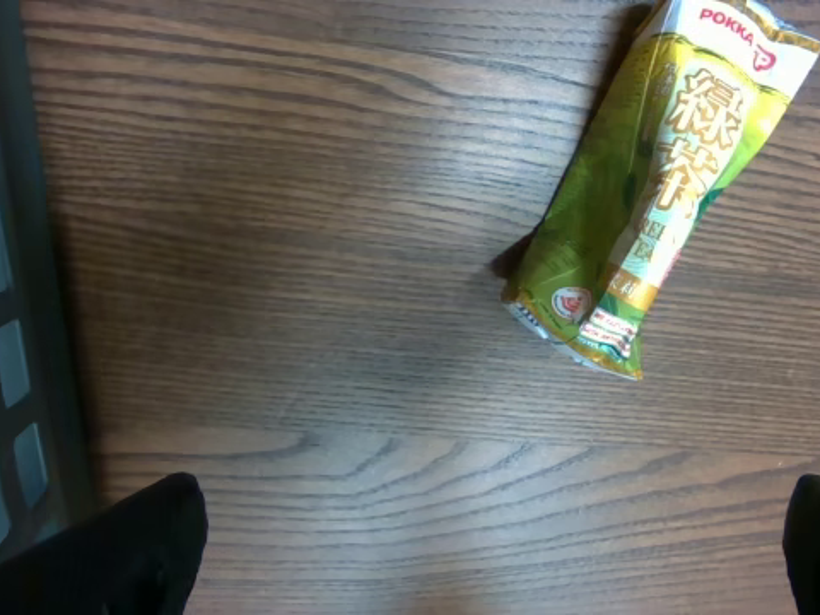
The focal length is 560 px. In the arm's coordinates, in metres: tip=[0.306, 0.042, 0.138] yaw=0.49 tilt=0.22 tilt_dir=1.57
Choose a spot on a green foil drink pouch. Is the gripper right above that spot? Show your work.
Green foil drink pouch: pixel (716, 65)
Spot straight below the gripper: (447, 297)
Error right in the image ≈ 0.082 m
Error up in the image ≈ 0.086 m
Image right, in the arm's axes = (cos(yaw), sin(yaw)) = (cos(0.49), sin(0.49)) = (0.882, 0.471)
Image up, in the arm's axes = (-sin(yaw), cos(yaw)) = (-0.471, 0.882)
Move = error right × image right + error up × image up = 0.082 × (0.882, 0.471) + 0.086 × (-0.471, 0.882) = (0.032, 0.114) m
Goal = tip + move = (0.306, 0.042) + (0.032, 0.114) = (0.338, 0.156) m
Distance to move = √(0.032² + 0.114²) = 0.118 m
Lined up (within 0.02 m)? 0.118 ≥ 0.02, so no
